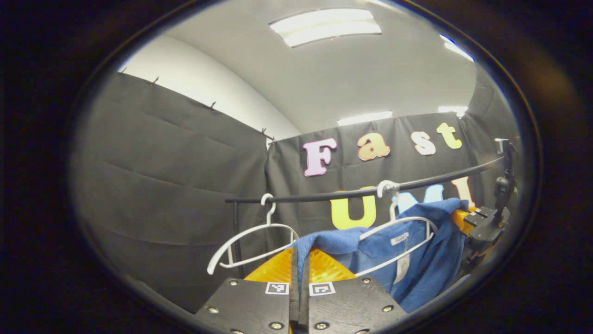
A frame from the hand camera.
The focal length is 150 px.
Which has the lower depth value, point x=213, y=108 or point x=387, y=138? Tell me briefly.
Point x=387, y=138 is nearer.
Give the depth of point x=349, y=213 relative to the camera. Tell me briefly.
I'd estimate 81.2 centimetres.
From where this photo was taken, how far away is point x=244, y=205? Tell me briefly.
Roughly 99.8 centimetres.
Which of the two, point x=336, y=94 or point x=331, y=196, is further from the camera? Tell me briefly.
The farther one is point x=336, y=94.
please estimate depth for point x=318, y=79
Tell me briefly.
It's 192.6 centimetres away.
